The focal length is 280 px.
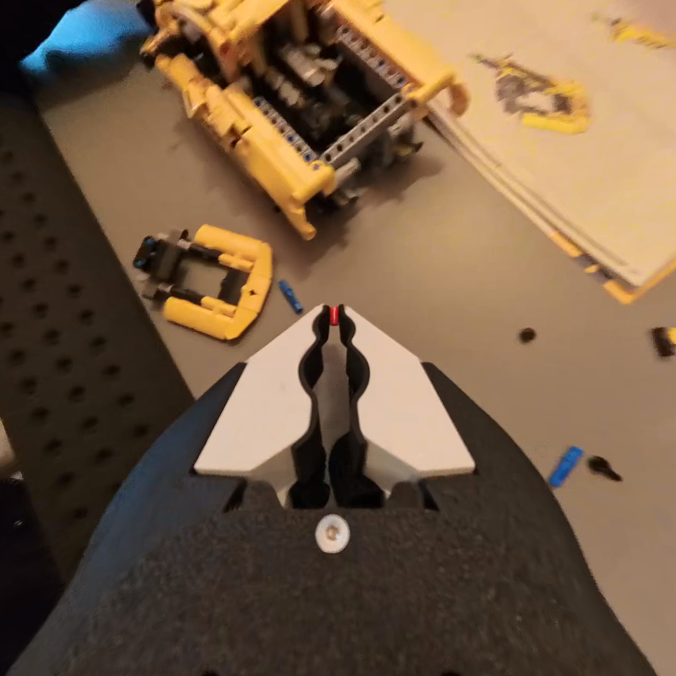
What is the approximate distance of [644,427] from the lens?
0.496 feet

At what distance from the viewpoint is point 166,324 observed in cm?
19.9

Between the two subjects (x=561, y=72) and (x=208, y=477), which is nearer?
(x=208, y=477)

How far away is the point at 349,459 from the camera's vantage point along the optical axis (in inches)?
6.65

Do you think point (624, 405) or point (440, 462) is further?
point (624, 405)

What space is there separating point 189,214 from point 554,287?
0.248 metres

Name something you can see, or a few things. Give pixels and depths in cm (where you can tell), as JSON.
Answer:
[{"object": "tiny red Lego pin", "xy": [333, 315]}, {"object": "loose blue pin", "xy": [290, 296], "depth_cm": 18.5}, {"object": "open instruction booklet", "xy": [567, 175], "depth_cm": 17.5}, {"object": "large yellow Lego car model", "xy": [292, 110], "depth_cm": 17.5}, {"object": "grey table", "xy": [457, 329], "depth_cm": 17.2}]

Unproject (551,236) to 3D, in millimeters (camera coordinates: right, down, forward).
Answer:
(130, -62, 172)

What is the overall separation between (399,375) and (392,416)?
0.017m

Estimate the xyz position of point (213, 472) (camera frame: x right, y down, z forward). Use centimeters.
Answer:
(-2.8, 3.0, 6.3)

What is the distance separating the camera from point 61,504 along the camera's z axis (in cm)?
15.9

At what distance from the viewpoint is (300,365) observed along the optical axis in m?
0.094

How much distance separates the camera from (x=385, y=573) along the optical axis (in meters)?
0.045

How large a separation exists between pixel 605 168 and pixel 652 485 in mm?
181

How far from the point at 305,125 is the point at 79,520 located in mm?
264

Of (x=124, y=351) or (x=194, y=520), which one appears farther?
(x=124, y=351)

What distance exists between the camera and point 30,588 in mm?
154

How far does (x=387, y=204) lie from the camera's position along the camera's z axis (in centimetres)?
19.0
